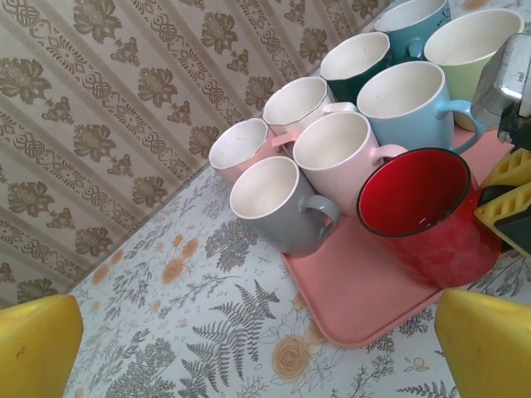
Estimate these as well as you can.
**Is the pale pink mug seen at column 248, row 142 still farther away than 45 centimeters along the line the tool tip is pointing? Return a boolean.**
false

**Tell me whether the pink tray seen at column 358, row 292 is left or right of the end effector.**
My answer: right.

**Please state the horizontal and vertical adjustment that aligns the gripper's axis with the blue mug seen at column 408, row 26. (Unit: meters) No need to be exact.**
The in-plane displacement from the gripper axis to the blue mug seen at column 408, row 26 amounts to 0.17 meters to the right and 0.05 meters up.

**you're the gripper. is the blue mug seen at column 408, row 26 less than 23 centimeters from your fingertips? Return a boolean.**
false

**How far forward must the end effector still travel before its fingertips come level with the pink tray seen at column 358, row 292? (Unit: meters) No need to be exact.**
Still 0.19 meters.

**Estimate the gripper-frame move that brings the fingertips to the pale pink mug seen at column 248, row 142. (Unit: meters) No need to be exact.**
It's 0.01 meters to the left, 0.08 meters down and 0.35 meters forward in the gripper's frame.

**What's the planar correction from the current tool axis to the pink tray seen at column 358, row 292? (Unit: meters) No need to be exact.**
In the tool frame, pointing the fingers straight at the pink tray seen at column 358, row 292 calls for a shift of 0.10 meters to the right and 0.18 meters down.

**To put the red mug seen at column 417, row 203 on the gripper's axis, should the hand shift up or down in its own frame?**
In the tool frame, pointing straight at the red mug seen at column 417, row 203 requires the gripper to move down.

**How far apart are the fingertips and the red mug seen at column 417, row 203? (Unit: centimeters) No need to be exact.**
28 centimeters away.

